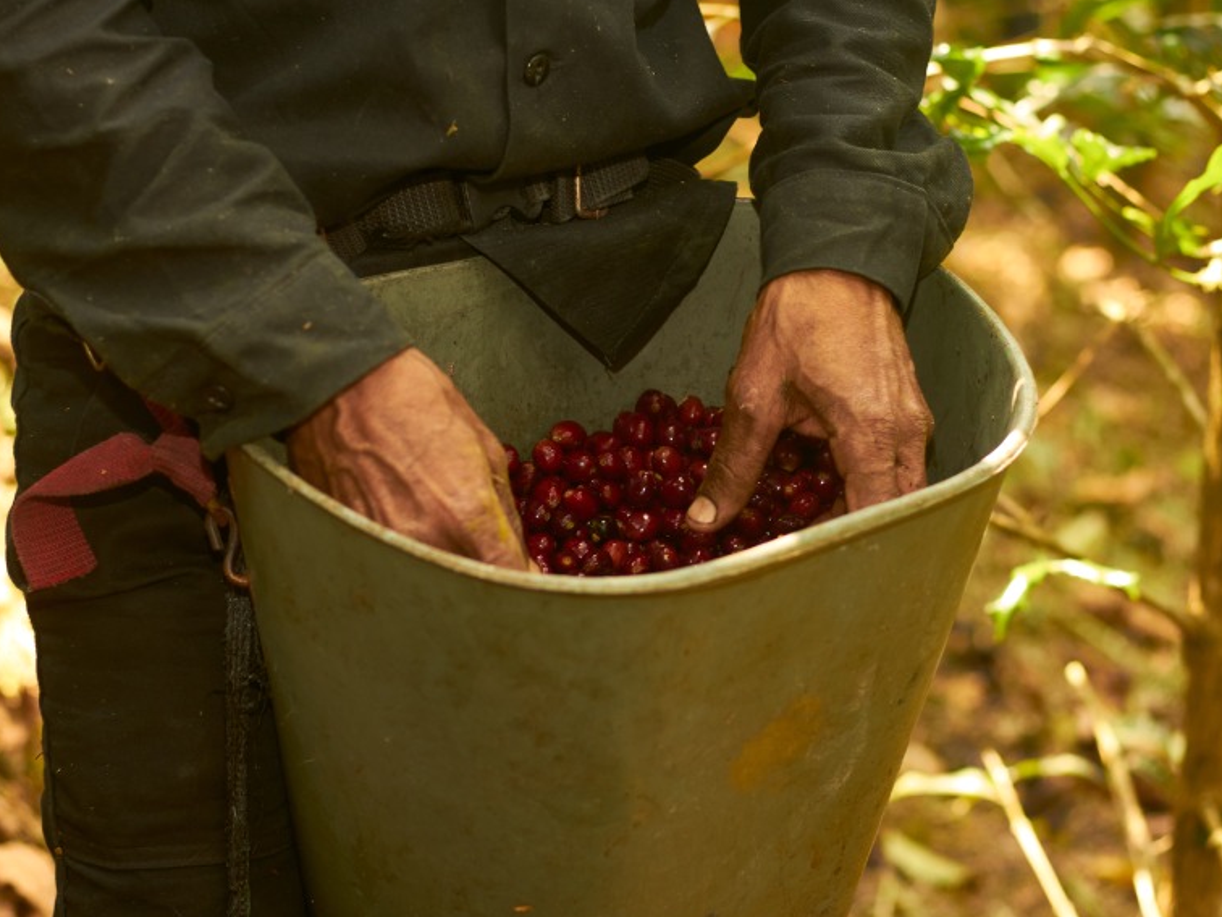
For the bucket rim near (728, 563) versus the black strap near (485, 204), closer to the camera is the bucket rim.
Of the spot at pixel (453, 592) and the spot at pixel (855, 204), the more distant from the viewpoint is the spot at pixel (855, 204).
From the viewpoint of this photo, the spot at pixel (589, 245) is 48.3 inches away.
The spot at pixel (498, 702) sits 39.0 inches from the camera.
